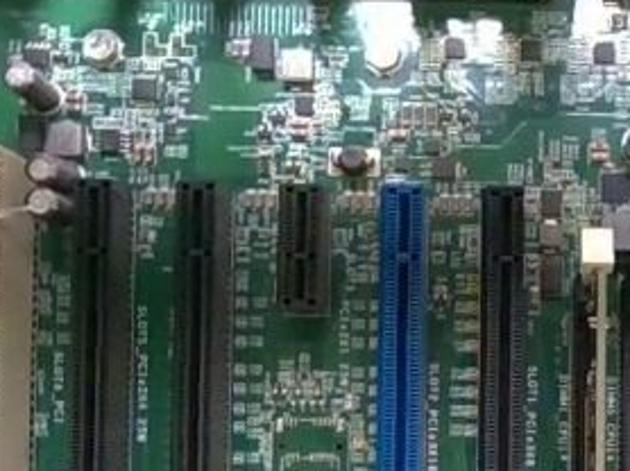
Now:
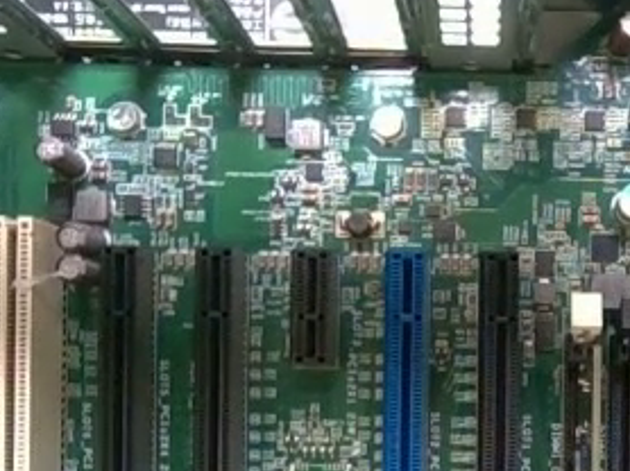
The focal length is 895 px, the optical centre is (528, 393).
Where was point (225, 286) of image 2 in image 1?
[208, 222]
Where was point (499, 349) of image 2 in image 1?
[503, 291]
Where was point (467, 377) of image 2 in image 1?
[469, 325]
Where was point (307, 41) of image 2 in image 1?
out of view
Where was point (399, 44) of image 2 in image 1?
out of view
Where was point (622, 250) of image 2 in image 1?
out of view
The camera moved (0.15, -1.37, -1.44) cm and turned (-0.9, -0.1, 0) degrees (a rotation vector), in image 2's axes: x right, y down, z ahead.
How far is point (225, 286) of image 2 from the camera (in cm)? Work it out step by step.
Same point in image 1: (208, 222)
Lens distortion: small
Corrected for the turn = (208, 222) rotated by (0.9, 0.1, 0) degrees = (209, 207)
Disparity in y = 207 - 286 = -79 px
Pixels from centre = 207 - 393 = -186 px
Depth = (focal length × move down - pixels from centre × move ahead) / disparity = (895 × (-1.37) - (-186) × (-1.44)) / (-79) = (-1226.15 - 267.84) / (-79) = -1493.99 / (-79) = 18.9 cm
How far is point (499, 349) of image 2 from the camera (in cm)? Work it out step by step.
Same point in image 1: (503, 291)
Lens distortion: small
Corrected for the turn = (503, 291) rotated by (0.9, 0.1, 0) degrees = (505, 277)
Disparity in y = 277 - 349 = -72 px
Pixels from centre = 277 - 393 = -116 px
Depth = (focal length × move down - pixels from centre × move ahead) / disparity = (895 × (-1.37) - (-116) × (-1.44)) / (-72) = (-1226.15 - 167.04) / (-72) = -1393.19 / (-72) = 19.3 cm
